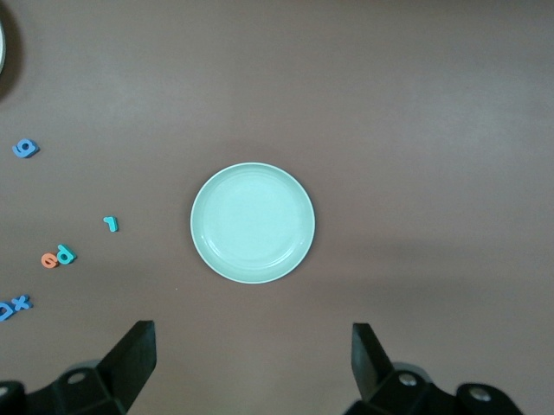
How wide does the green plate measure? ~7.8in
